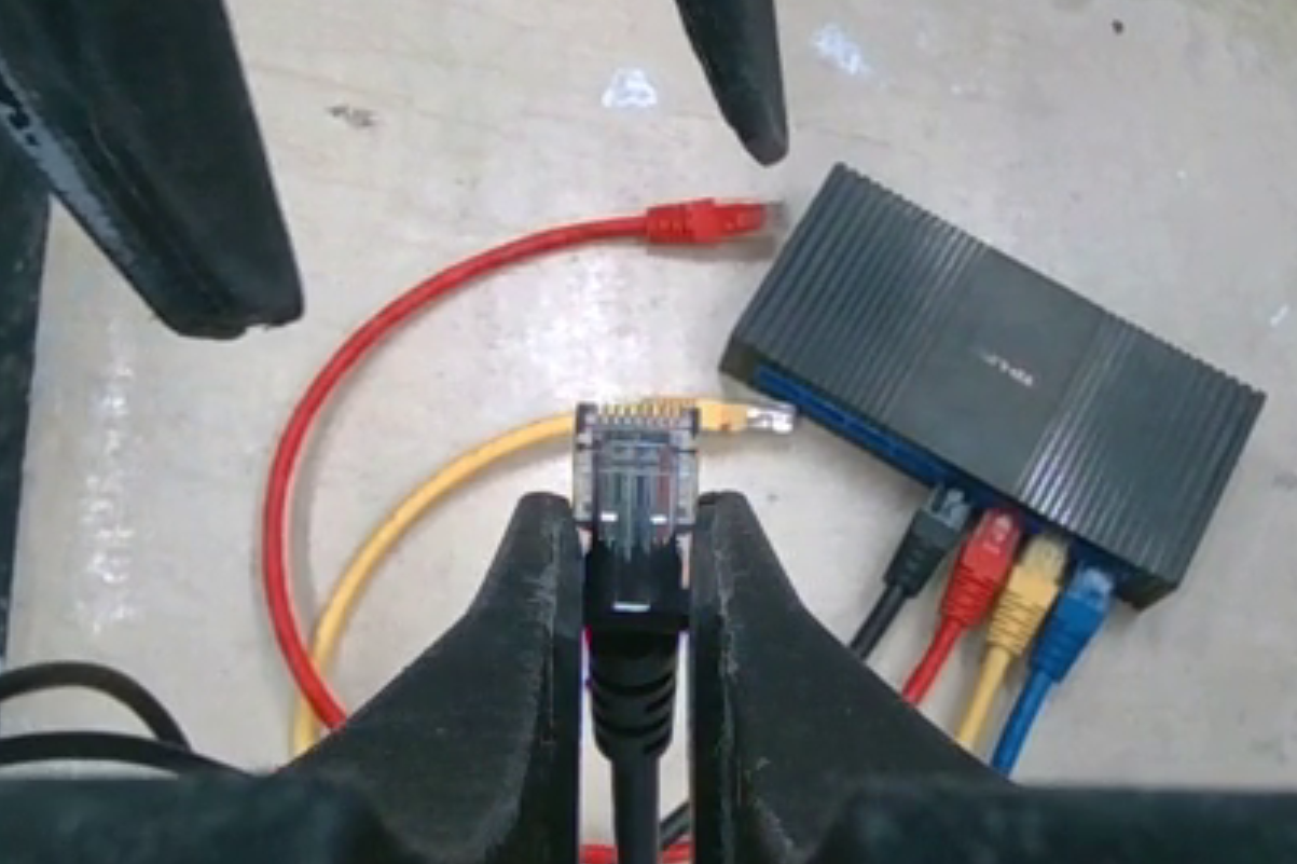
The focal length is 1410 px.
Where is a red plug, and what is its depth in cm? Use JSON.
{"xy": [703, 221], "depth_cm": 42.3}
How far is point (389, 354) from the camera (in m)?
0.42
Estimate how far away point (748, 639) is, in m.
0.10
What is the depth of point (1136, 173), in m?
0.45
